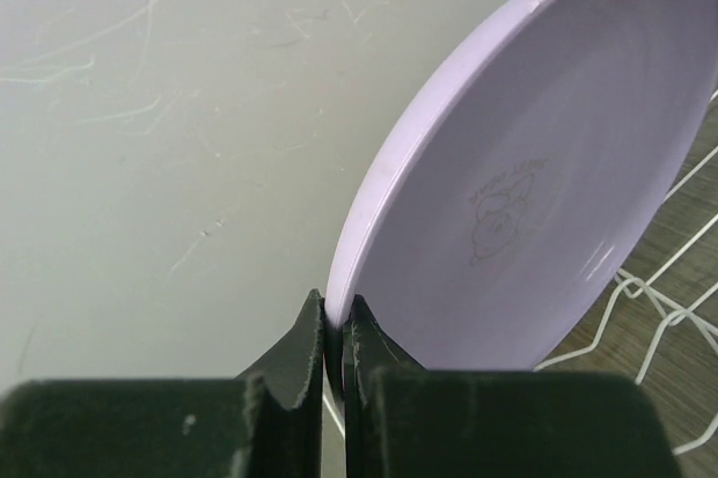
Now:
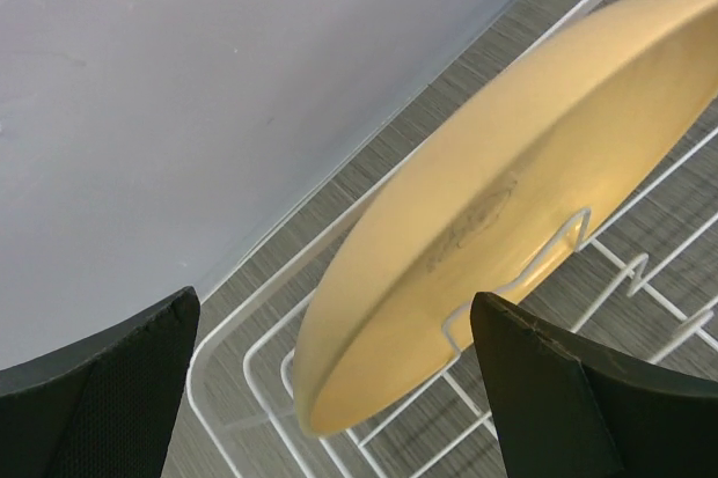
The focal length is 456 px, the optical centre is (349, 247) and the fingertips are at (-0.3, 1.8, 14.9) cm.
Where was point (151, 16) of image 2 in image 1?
[292, 158]
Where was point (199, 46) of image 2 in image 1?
[320, 170]
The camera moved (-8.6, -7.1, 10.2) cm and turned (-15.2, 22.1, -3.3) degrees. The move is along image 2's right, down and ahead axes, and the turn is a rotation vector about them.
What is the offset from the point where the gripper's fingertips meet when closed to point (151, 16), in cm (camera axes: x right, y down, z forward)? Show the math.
Same point in image 1: (292, 158)
Lens distortion: small
With the camera's turn undone = (292, 158) rotated by (15.2, -22.1, 3.3) degrees = (86, -13)
Disparity in x = 86 - 151 = -65 px
Pixels from centre = 86 - 349 = -263 px
Depth = (focal length * move right - pixels from centre * move ahead) / disparity = (456 * (-8.6) - (-263) * 10.2) / (-65) = (-3921.6 - (-2682.6)) / (-65) = -1239 / (-65) = 19.1 cm
Right of the camera ~ -8.4 cm
Down from the camera ~ -9.8 cm
From the fingertips = (right, down, depth) - fingertips = (-8.4, -9.8, 19.1) - (-0.3, 1.8, 14.9) = (-8.1, -11.6, 4.2) cm
If I closed now, would that point be between the fingertips? no
